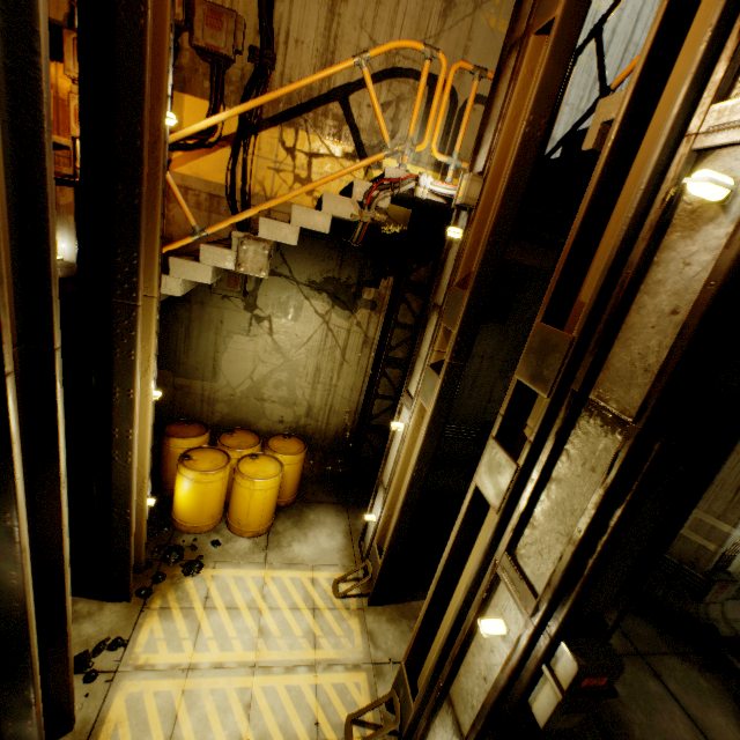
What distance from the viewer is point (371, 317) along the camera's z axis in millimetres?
7402

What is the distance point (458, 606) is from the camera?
3.31 m

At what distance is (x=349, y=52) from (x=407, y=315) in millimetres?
4224

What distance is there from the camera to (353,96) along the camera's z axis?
600 centimetres

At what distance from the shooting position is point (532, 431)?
2.75 metres

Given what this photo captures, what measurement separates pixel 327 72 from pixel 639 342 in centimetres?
441

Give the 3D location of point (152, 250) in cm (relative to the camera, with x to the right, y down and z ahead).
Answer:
(-224, -123, 380)

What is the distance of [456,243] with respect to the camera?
15.7 feet

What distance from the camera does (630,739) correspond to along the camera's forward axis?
4.75 m

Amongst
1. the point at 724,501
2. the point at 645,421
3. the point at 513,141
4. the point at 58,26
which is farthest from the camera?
the point at 724,501

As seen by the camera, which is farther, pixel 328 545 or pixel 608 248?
pixel 328 545

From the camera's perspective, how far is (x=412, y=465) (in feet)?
15.9

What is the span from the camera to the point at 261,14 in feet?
17.7

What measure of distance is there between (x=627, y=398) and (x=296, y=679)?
16.1 feet

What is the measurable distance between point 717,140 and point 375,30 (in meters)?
5.90

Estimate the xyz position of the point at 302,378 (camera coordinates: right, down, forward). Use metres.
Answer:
(-1.39, 0.18, 7.63)

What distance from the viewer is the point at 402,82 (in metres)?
6.04

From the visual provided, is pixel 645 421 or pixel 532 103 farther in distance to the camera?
pixel 532 103

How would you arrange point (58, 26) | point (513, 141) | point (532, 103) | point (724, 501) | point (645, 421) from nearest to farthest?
1. point (645, 421)
2. point (532, 103)
3. point (513, 141)
4. point (58, 26)
5. point (724, 501)

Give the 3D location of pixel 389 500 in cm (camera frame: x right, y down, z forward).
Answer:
(28, 193, 549)

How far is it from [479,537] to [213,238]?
6.11m

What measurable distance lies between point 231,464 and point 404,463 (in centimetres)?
320

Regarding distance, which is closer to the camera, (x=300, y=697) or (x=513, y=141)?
(x=513, y=141)
